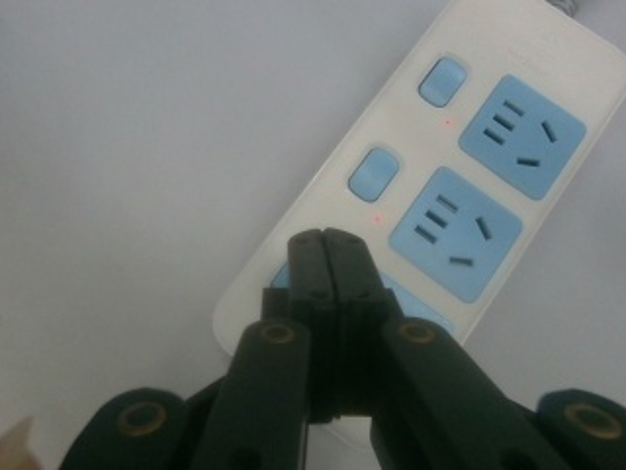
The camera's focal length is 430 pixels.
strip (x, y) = (495, 147)
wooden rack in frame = N
